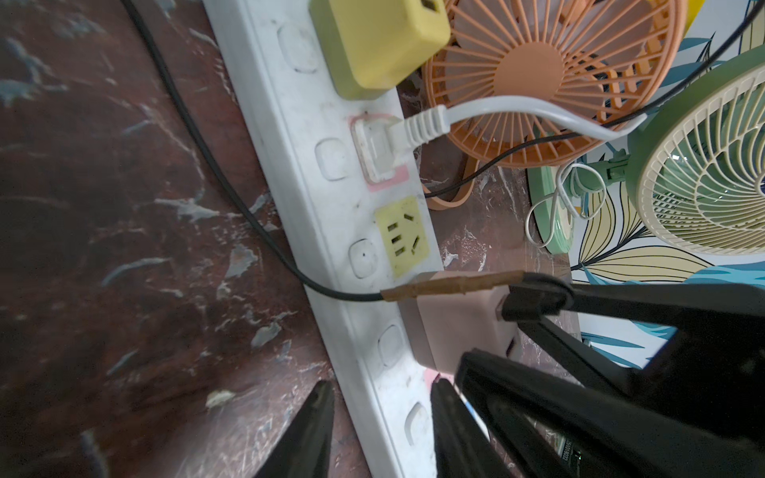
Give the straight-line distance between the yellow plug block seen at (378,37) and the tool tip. 0.118m.
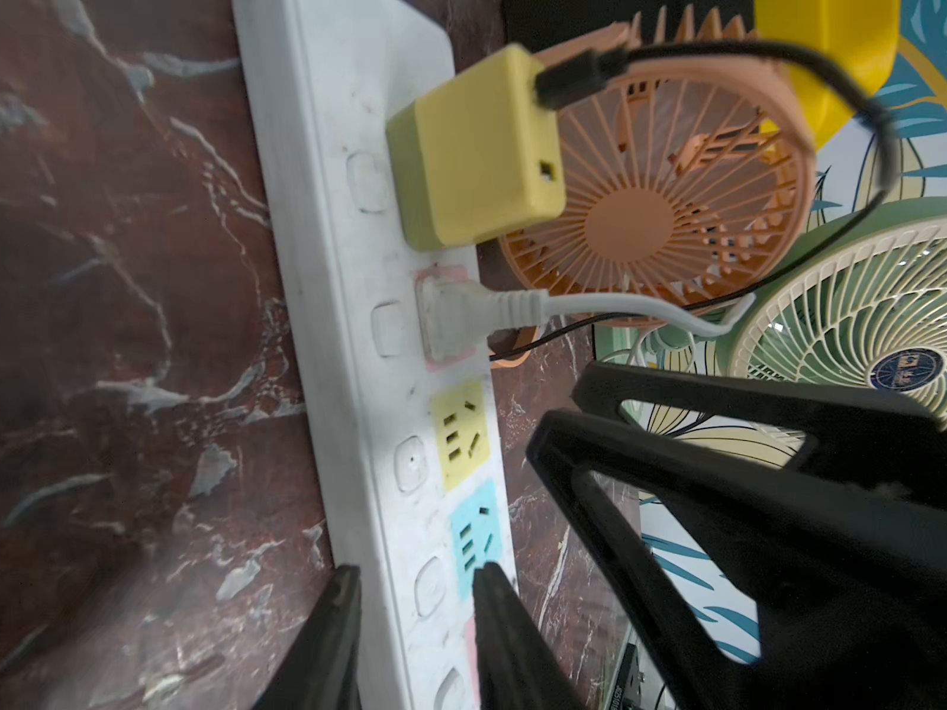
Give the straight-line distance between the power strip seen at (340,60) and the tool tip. 0.132m.
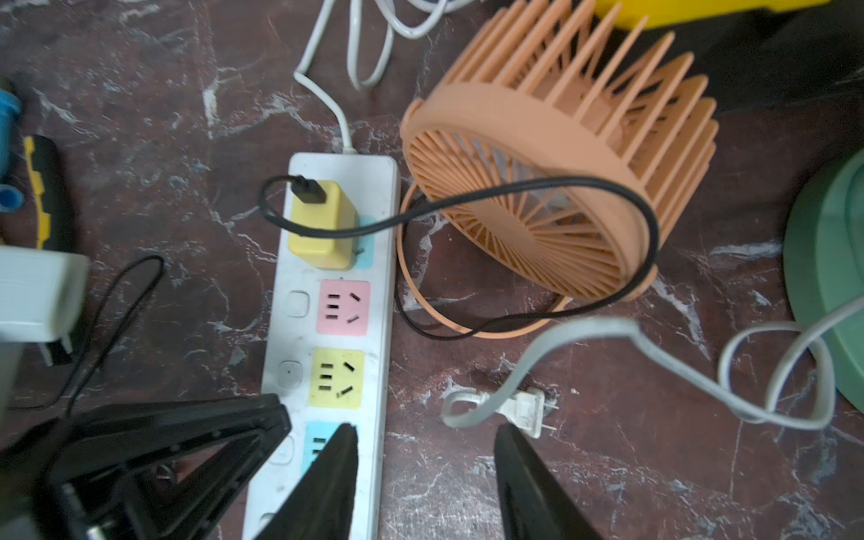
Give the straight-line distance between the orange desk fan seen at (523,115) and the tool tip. 0.102m.
